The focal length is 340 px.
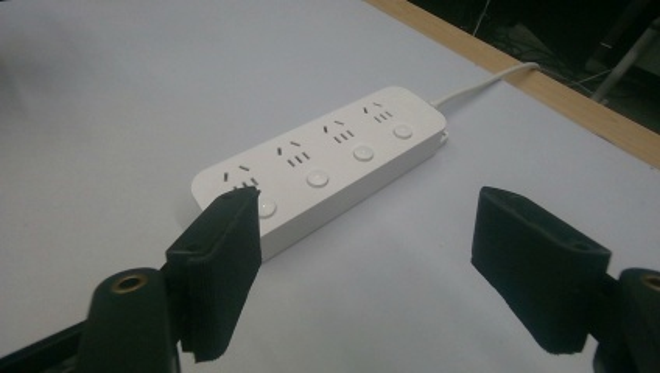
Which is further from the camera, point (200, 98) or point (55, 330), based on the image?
point (200, 98)

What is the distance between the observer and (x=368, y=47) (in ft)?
1.325

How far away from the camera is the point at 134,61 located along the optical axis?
35.2 cm

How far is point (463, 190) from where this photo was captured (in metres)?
0.279

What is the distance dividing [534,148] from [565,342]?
0.963 feet

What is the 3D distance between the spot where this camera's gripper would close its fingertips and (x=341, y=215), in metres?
0.141

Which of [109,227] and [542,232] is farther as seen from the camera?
[109,227]

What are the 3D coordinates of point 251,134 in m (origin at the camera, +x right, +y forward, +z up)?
(-0.069, 0.298, 0.046)

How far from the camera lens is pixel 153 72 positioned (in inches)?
13.47

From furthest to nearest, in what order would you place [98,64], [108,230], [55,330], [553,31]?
[553,31]
[98,64]
[108,230]
[55,330]

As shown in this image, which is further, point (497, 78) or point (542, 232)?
point (497, 78)

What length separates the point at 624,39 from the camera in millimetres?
1466

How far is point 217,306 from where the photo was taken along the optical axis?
6.9cm

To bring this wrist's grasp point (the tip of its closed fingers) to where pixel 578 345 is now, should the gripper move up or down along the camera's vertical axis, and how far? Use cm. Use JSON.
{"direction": "down", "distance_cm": 2.8}

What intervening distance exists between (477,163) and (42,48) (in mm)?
450

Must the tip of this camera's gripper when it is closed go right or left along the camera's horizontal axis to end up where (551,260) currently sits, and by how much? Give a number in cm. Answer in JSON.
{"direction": "right", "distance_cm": 3.9}

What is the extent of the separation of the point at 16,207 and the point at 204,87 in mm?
178

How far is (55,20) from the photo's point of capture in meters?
0.387

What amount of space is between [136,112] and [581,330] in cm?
33.9

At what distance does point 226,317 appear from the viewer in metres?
0.074

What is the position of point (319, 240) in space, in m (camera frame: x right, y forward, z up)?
(-0.007, 0.238, -0.038)

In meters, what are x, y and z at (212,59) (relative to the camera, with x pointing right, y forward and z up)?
(-0.127, 0.365, 0.137)

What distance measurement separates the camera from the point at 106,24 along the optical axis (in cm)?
39.3

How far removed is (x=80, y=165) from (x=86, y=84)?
0.359 ft

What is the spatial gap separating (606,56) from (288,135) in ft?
6.274

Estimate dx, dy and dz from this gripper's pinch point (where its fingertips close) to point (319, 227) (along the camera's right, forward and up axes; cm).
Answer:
(-1.6, 13.1, -2.3)

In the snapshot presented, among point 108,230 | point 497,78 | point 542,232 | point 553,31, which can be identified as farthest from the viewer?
point 553,31
